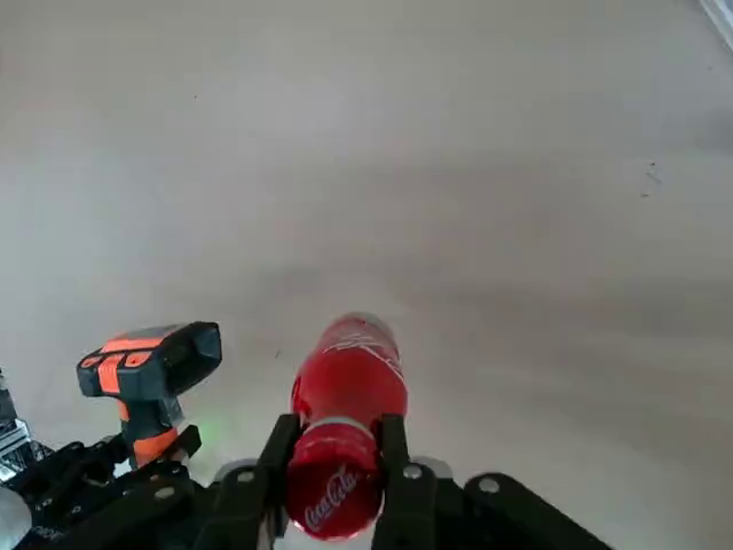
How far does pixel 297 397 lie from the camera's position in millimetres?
155

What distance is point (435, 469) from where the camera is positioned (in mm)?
608

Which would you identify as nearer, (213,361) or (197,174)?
(213,361)

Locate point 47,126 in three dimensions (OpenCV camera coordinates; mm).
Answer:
(-586, -275, 804)

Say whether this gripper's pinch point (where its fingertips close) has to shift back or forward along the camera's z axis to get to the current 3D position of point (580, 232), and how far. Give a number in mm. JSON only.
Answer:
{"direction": "forward", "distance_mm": 286}

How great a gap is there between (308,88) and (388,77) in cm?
10.7

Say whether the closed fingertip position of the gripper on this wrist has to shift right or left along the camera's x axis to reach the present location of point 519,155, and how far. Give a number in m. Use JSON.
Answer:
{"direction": "right", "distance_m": 0.161}

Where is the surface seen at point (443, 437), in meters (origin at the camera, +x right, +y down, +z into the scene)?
(0.102, 0.216, 0.598)

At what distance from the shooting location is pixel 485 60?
1.423 feet

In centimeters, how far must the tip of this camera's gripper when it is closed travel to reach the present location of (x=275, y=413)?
63.3

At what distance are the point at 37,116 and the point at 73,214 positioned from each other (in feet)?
0.605

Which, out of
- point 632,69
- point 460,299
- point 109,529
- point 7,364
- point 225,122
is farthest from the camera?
point 7,364

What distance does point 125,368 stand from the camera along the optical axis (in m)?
0.353

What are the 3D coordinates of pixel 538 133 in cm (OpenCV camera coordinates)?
(16.7, -14.0, 43.2)

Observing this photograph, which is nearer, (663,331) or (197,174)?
(663,331)

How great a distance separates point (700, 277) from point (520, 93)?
24.1 centimetres

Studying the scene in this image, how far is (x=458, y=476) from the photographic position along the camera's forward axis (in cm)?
60.6

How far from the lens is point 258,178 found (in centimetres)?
61.1

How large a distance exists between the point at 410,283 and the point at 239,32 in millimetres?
381

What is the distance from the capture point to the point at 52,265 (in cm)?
94.7

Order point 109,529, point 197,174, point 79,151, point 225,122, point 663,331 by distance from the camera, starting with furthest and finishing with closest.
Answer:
point 79,151
point 197,174
point 225,122
point 663,331
point 109,529

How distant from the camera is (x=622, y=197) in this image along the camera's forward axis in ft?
1.364

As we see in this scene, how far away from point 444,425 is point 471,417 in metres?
0.042

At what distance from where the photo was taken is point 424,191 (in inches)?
19.89

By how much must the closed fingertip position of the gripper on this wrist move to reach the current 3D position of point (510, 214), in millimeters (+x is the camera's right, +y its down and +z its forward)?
(159, -120, 313)

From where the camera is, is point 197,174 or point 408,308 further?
point 197,174

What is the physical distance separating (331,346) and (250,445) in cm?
71.7
